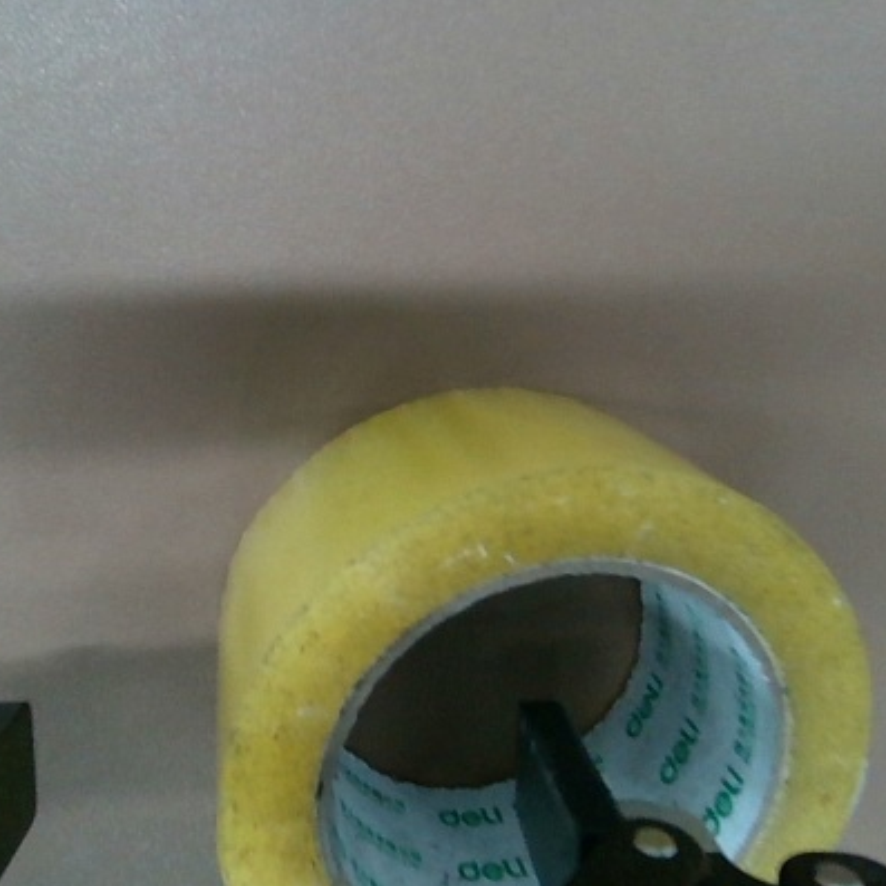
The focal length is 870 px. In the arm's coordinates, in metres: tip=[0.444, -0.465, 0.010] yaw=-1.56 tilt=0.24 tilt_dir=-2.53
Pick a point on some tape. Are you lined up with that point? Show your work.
Tape: pixel (489, 550)
Going straight down, the gripper lands at: (276, 725)
Offset right in the image ~ 0.030 m
Offset up in the image ~ 0.051 m
Image right, in the arm's axes = (cos(yaw), sin(yaw)) = (cos(-1.56), sin(-1.56)) = (0.011, -1.000)
Image up, in the arm's axes = (-sin(yaw), cos(yaw)) = (1.000, 0.011)
Move = offset right * image right + offset up * image up = 0.030 * (0.011, -1.000) + 0.051 * (1.000, 0.011) = (0.051, -0.029) m
Goal = tip + move = (0.444, -0.465) + (0.051, -0.029) = (0.495, -0.494) m
Length of the move = sqrt(0.051**2 + (-0.029)**2) = 0.059 m
Lined up (within 0.02 m)? 0.059 >= 0.02, so no
